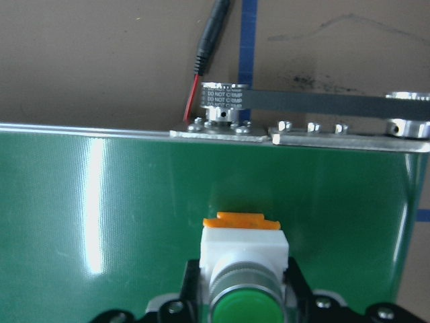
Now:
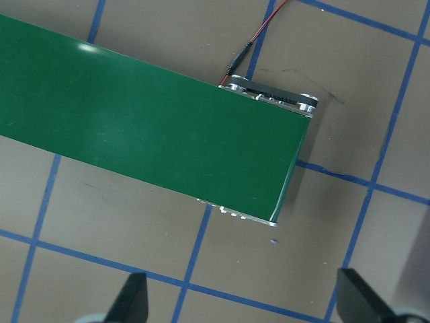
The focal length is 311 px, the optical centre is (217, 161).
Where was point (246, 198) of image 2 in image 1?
out of view
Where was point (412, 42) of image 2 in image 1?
out of view
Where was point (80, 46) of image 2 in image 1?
out of view
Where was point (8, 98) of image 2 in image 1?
out of view
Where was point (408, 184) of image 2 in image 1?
out of view
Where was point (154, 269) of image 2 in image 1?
out of view
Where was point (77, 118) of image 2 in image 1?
out of view
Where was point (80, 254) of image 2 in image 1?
out of view
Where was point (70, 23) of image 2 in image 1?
out of view
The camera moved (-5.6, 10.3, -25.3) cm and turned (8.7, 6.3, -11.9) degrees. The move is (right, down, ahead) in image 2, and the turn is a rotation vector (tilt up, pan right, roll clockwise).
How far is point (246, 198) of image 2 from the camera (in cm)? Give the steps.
Same point in image 1: out of view, so can't triangulate
Depth ≈ 41.5 cm
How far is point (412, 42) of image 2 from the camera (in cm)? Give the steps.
Same point in image 1: out of view, so can't triangulate
Depth ≈ 47.7 cm
